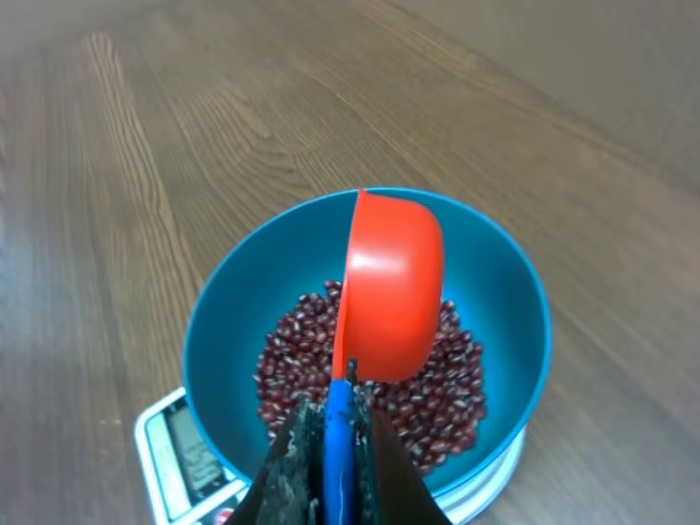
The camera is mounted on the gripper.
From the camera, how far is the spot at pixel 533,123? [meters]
0.446 m

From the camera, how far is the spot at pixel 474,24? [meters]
0.523 m

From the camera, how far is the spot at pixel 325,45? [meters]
0.610 m

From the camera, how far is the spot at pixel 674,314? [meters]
0.301 m

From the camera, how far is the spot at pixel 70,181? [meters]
0.506 m

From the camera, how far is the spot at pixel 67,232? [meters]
0.453 m

